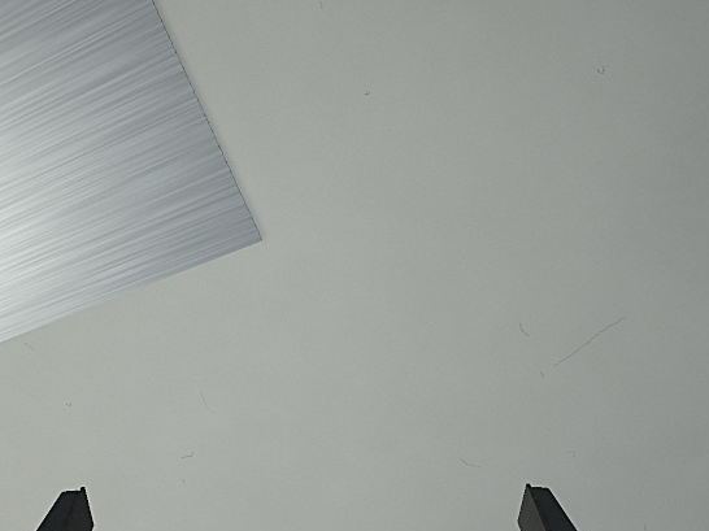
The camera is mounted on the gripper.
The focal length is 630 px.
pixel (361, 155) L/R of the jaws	right
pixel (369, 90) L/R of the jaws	right
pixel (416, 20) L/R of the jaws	right
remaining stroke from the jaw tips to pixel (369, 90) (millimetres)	120
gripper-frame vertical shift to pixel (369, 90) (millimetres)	69 up
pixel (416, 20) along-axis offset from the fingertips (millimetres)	121
